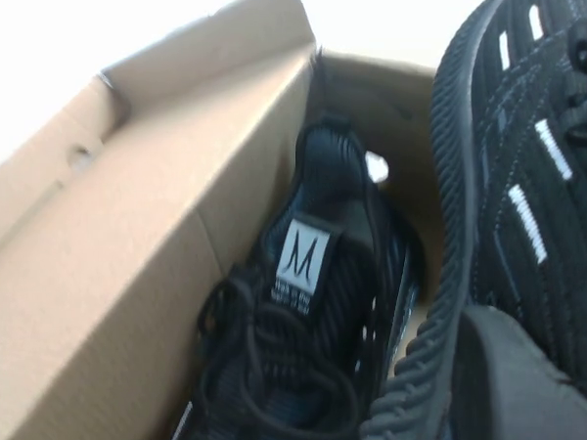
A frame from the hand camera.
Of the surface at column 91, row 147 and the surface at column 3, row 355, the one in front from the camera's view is the surface at column 3, row 355.
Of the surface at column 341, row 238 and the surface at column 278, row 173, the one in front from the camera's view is the surface at column 341, row 238.
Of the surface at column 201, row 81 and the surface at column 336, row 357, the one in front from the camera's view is the surface at column 336, row 357.
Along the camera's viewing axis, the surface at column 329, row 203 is 12.2 inches out.
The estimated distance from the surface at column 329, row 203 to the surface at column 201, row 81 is 5.9 inches.
